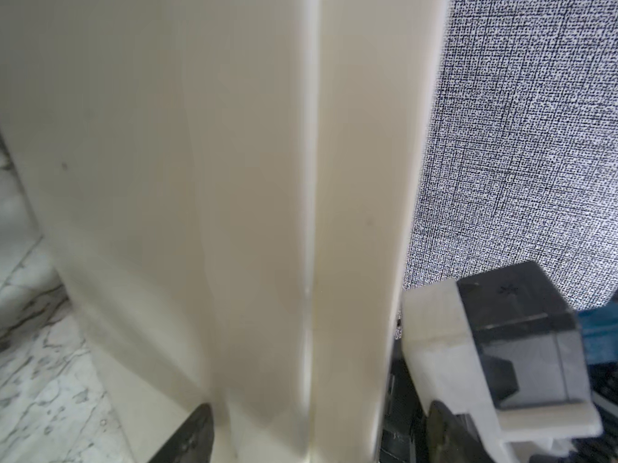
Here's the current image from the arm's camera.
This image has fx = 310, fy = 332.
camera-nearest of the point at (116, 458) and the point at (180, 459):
The point at (180, 459).
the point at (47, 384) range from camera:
9 centimeters.
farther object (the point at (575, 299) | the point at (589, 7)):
The point at (575, 299).
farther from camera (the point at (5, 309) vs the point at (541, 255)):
The point at (541, 255).
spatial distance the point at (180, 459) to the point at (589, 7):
54 centimeters.
